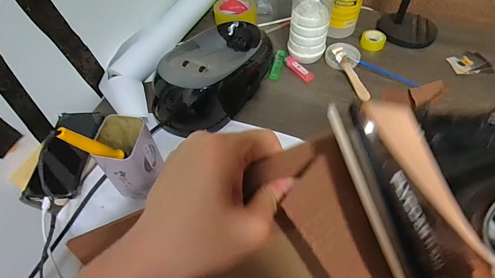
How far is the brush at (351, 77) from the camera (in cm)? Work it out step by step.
Edge pixels: (336, 47), (367, 101)
True span across the view ~ 12.3 cm
Span in pixels = sqrt((367 - 336)**2 + (101 - 47)**2) = 62 px
Focal length ~ 310 px
Depth = focal length * true span / span in pixels = 310 * 12.3 / 62 = 61.5 cm
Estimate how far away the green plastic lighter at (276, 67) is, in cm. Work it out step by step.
Edge pixels: (282, 50), (272, 80)
True span across the view ~ 6.7 cm
Span in pixels = sqrt((282 - 272)**2 + (80 - 50)**2) = 32 px
Depth = focal length * true span / span in pixels = 310 * 6.7 / 32 = 64.9 cm
